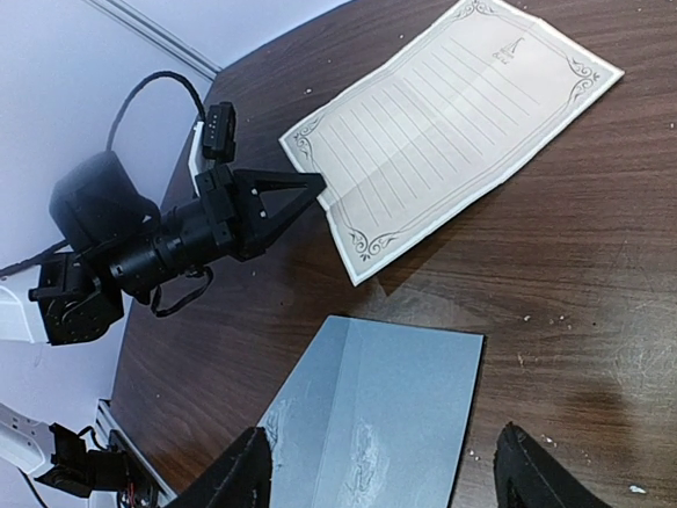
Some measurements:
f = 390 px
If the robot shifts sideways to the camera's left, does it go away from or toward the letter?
away from

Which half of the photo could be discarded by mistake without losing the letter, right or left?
left

